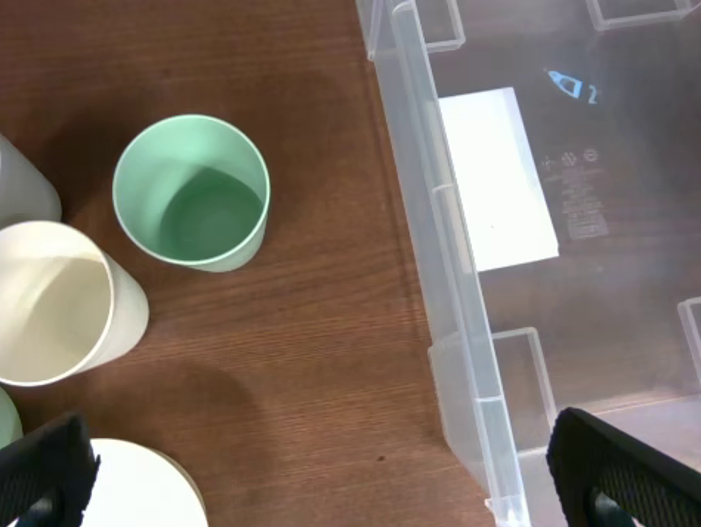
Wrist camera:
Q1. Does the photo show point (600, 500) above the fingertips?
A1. no

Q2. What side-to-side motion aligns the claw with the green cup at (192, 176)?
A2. left 0.082 metres

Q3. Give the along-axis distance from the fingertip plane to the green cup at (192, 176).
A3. about 0.219 metres

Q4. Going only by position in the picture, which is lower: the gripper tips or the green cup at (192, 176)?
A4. the gripper tips

